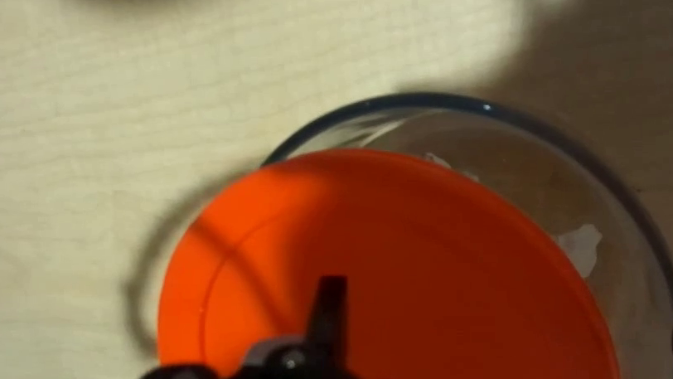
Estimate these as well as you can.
<question>Please determine whether the surface at (583, 133) is closer to the camera than the surface at (91, 17).</question>
<answer>Yes</answer>
<question>Please determine whether the surface at (133, 123) is closer to the camera than the surface at (426, 182).</question>
<answer>No</answer>
<question>Please determine whether the surface at (14, 80) is closer to the camera than the surface at (658, 177).</question>
<answer>No</answer>
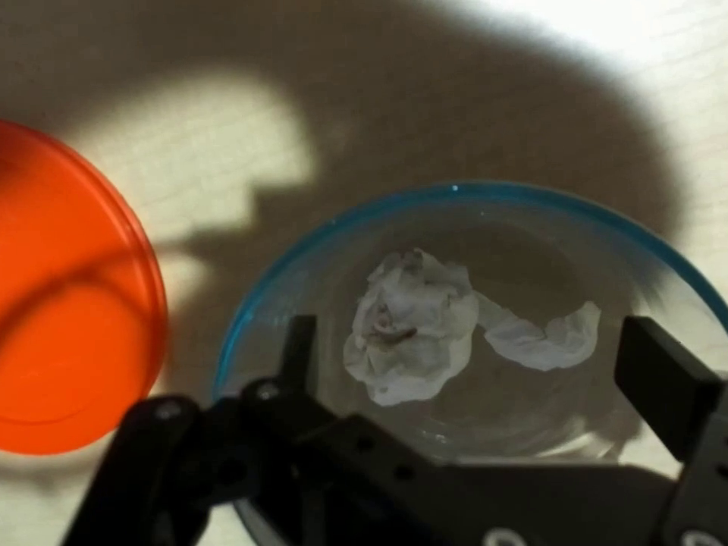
<question>Please determine whether the surface at (225, 37) is closer to the camera than the surface at (151, 299).</question>
<answer>Yes</answer>
<question>Please determine whether the surface at (221, 500) is closer to the camera than the surface at (246, 31).</question>
<answer>Yes</answer>
